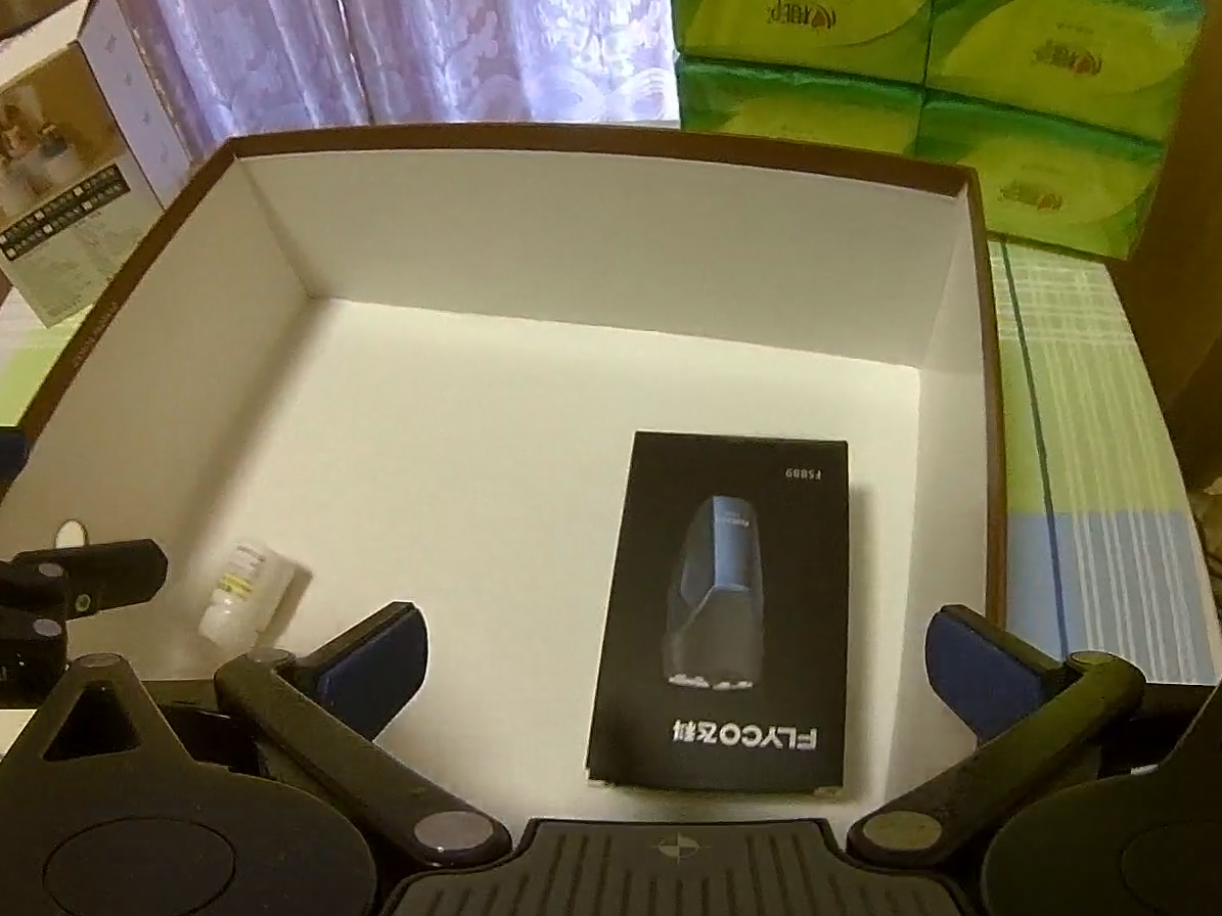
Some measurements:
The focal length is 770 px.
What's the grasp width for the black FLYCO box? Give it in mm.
~78 millimetres
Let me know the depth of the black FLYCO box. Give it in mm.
~240 millimetres
